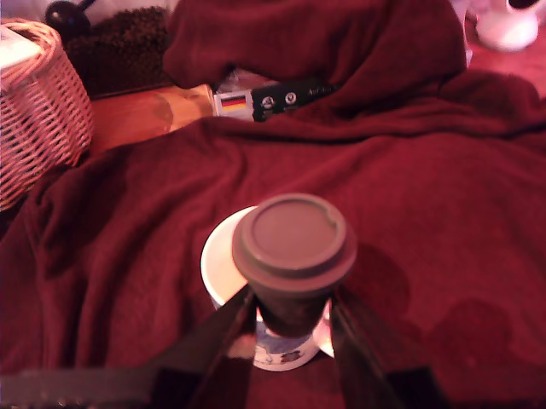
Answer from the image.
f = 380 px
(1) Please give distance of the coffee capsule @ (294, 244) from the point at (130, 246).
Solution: They're about 25.2 centimeters apart.
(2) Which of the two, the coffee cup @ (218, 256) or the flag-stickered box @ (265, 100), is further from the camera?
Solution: My answer is the flag-stickered box.
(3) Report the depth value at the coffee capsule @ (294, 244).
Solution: About 10.6 centimeters from the camera.
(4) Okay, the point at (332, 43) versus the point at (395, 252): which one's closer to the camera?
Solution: The point at (395, 252), by the look of it.
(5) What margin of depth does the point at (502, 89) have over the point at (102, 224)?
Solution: The point at (502, 89) is 6.0 centimeters farther back.
